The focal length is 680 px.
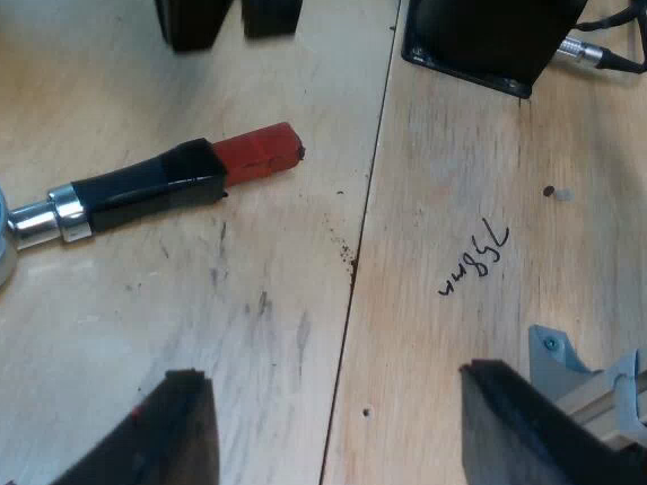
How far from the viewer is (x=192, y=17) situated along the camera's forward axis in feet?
1.02

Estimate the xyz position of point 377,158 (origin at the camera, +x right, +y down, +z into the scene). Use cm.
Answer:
(3.3, -5.1, 41.5)

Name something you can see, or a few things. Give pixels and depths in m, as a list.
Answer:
- pen scribble [471,261]: 0.391 m
- wooden table [460,182]: 0.423 m

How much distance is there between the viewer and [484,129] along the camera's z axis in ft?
1.49

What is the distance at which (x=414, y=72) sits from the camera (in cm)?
46.7

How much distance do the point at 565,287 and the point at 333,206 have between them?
0.467 ft

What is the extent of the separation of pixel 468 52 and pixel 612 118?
0.12m

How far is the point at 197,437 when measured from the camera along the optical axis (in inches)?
4.07

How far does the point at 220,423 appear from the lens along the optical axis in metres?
0.30

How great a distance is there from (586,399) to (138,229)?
8.87 inches

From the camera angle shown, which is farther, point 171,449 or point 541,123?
point 541,123

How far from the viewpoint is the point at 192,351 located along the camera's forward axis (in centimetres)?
31.8

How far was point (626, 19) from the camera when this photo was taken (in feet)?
1.78

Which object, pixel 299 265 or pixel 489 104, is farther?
pixel 489 104

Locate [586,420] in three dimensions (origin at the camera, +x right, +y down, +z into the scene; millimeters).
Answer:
(111, 76, 290)

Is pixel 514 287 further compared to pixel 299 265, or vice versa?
pixel 514 287

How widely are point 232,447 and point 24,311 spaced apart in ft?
0.36

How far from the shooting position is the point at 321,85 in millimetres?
437
